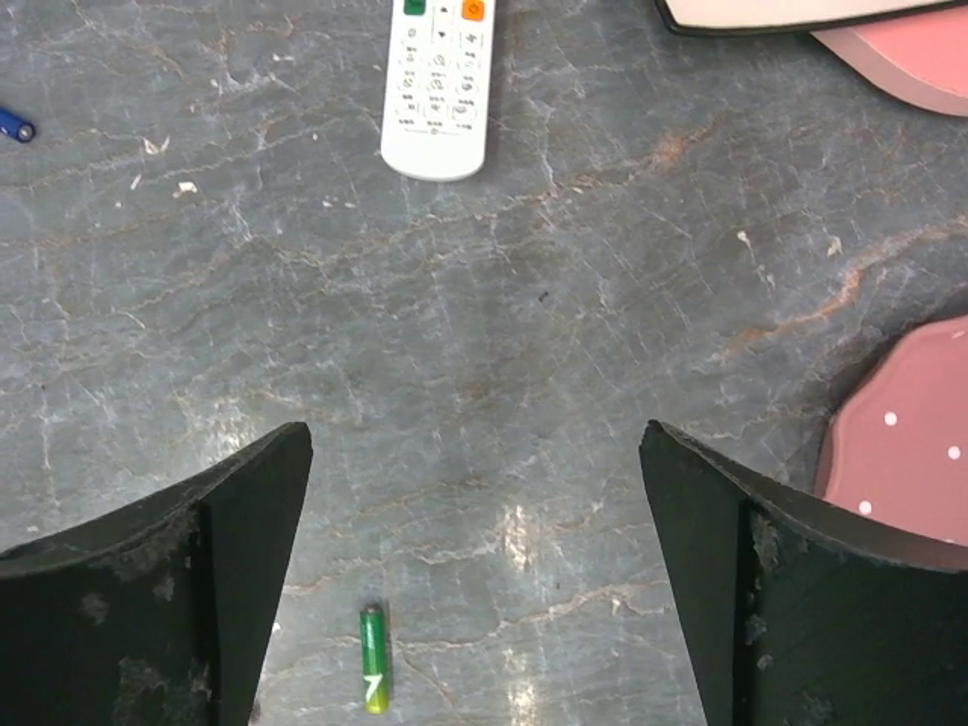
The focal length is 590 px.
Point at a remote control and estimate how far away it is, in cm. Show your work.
Position in the image: (436, 91)
Edge pixels: (386, 85), (488, 92)
Span in pixels = √((488 − 386)² + (92 − 85)²) = 102 px
Physical span ≈ 4.6 cm
Distance from the camera = focal length × physical span ÷ span in pixels = 590 × 4.6 ÷ 102 = 26.6 cm
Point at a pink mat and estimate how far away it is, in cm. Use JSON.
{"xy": [908, 439], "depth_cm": 27.7}
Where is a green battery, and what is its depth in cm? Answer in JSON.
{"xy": [372, 678], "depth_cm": 25.5}
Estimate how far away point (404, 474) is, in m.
0.271
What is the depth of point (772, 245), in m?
0.292
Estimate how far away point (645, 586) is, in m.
0.276
